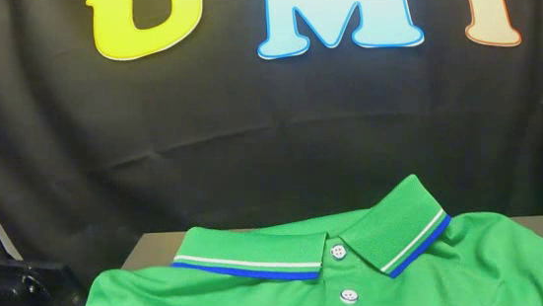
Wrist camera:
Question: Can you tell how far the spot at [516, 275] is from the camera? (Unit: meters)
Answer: 0.141 meters

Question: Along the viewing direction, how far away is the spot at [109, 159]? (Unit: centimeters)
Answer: 77.9 centimeters

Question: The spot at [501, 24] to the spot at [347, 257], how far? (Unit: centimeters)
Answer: 79.1 centimeters

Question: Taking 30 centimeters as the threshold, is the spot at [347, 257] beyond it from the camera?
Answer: No

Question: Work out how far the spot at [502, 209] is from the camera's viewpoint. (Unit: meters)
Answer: 0.768 meters

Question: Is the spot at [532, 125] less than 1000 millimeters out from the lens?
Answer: Yes

